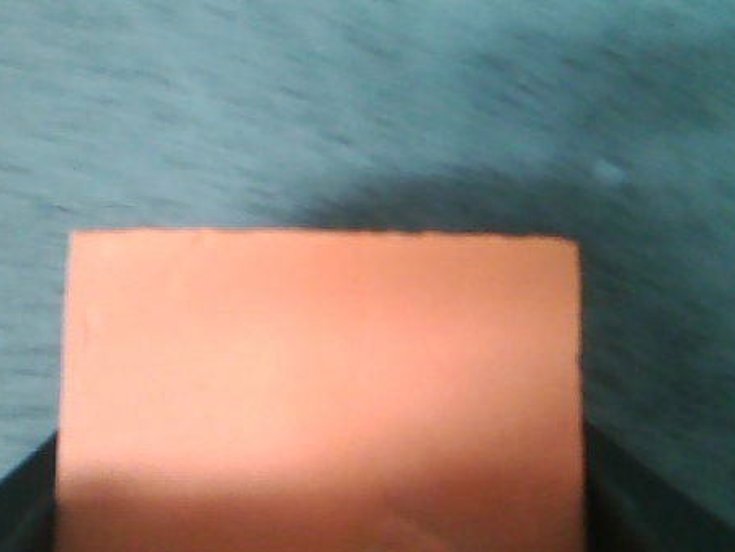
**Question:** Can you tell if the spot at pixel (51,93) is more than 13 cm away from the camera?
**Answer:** yes

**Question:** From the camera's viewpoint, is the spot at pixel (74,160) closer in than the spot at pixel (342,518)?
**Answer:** no

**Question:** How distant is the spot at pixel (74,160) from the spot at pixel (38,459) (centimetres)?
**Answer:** 10.8

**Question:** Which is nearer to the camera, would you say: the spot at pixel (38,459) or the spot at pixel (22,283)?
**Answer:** spot at pixel (38,459)

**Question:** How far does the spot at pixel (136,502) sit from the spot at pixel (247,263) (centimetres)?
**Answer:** 2.5

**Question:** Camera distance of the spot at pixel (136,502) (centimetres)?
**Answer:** 7.8

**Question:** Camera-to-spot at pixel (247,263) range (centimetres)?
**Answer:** 8.2

